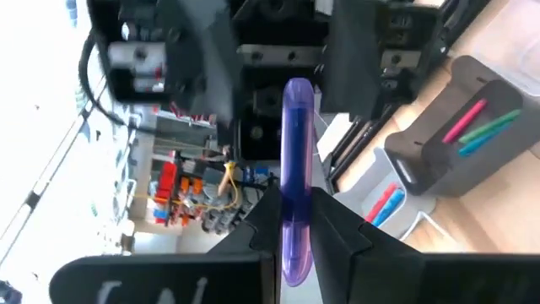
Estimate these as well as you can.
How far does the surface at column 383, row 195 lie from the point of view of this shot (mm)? approximately 576 millimeters
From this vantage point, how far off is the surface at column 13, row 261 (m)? approximately 2.601 meters
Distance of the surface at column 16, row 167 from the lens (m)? approximately 2.683 meters
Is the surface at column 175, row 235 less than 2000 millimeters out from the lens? no
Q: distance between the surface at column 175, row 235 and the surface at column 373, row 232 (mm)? approximately 4583 millimeters
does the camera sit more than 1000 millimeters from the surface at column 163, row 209 yes
